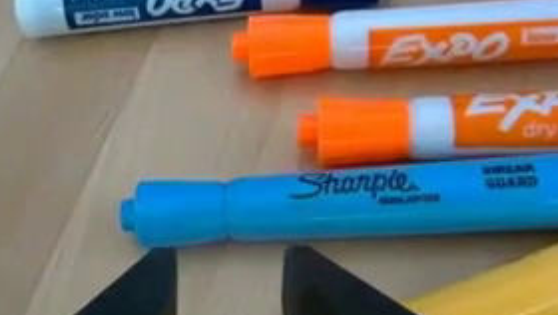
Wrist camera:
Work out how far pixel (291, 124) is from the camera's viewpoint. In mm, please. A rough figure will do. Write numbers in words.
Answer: one hundred ninety-three millimetres
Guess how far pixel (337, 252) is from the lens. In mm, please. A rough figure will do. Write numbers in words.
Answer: one hundred seventy-three millimetres
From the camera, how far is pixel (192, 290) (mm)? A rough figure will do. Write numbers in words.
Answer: one hundred seventy millimetres
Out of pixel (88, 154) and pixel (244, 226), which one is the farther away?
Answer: pixel (88, 154)
